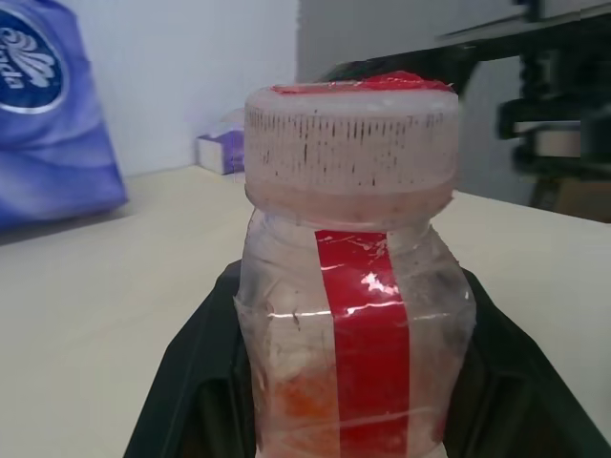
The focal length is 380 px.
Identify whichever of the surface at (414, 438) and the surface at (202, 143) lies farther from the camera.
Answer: The surface at (202, 143).
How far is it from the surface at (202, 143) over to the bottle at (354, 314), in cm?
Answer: 71.3 centimetres.
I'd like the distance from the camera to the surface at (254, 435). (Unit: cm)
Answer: 6.7 centimetres.
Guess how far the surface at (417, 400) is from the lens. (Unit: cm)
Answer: 6.2 centimetres.
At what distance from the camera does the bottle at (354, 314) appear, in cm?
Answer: 5.7 centimetres.
